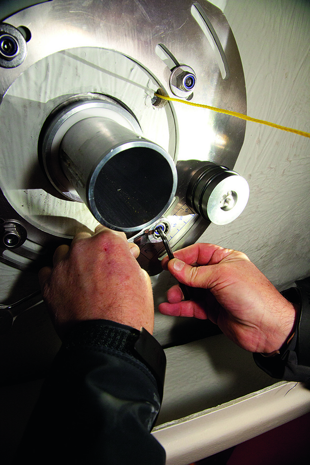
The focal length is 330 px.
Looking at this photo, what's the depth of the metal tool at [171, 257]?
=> About 41.1 cm
